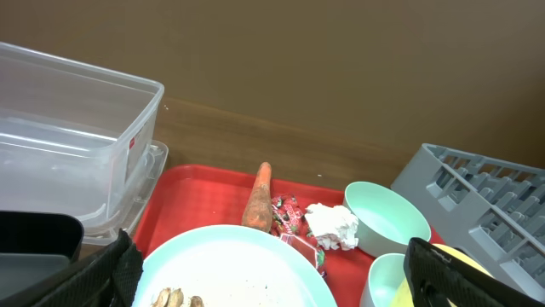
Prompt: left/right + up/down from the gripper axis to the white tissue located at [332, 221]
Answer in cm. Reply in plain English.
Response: To center the white tissue located at [332, 221] on the tool axis, the gripper moves 7.1 centimetres to the right and 14.5 centimetres down.

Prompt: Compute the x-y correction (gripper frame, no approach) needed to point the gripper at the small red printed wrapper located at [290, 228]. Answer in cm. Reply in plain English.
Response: In the gripper's frame, pointing the fingers straight at the small red printed wrapper located at [290, 228] calls for a shift of 2.2 centimetres to the right and 16.2 centimetres down.

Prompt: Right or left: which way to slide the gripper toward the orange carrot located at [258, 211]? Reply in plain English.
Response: Pretty sure it's left.

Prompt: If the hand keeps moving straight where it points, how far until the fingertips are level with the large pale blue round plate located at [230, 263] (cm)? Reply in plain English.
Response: 12.9 centimetres in the pointing direction.

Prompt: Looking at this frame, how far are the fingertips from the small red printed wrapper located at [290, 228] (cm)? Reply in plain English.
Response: Roughly 25.6 centimetres.

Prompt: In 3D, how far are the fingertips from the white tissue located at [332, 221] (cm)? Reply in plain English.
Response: The fingertips are 25.1 centimetres from the white tissue located at [332, 221].

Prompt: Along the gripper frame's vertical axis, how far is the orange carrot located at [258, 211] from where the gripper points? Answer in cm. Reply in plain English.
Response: The up/down offset of the orange carrot located at [258, 211] from the tool axis, in the tool frame, is 12.6 centimetres down.

